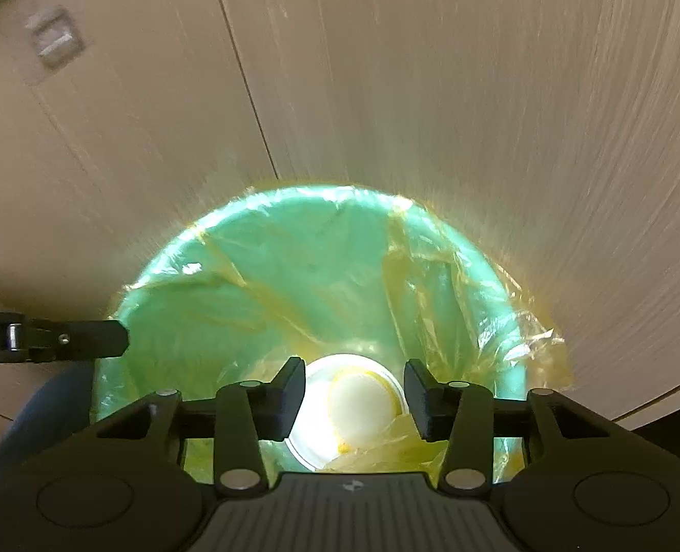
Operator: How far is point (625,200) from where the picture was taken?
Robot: 17.3cm
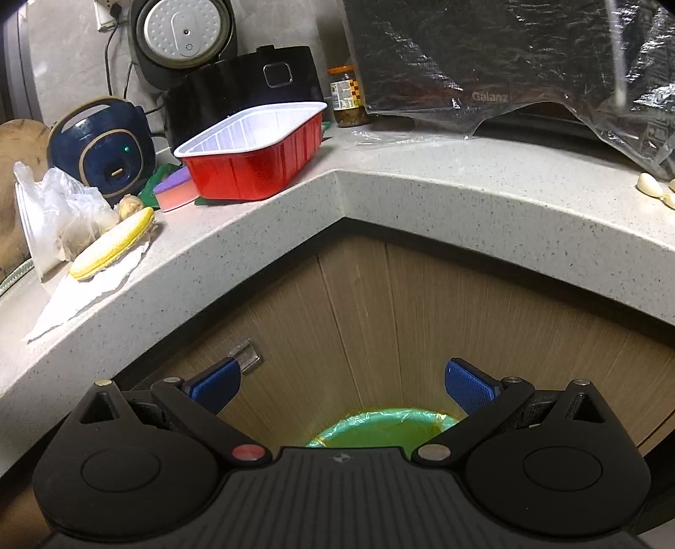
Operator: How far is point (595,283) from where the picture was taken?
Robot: 17.0cm
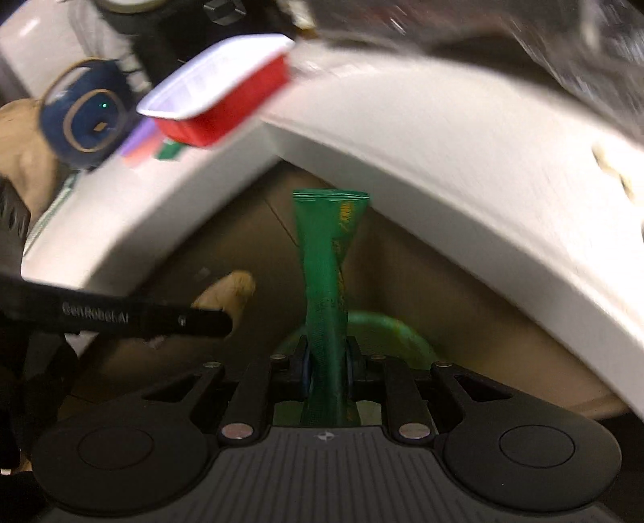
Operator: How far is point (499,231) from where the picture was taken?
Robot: 13.9cm
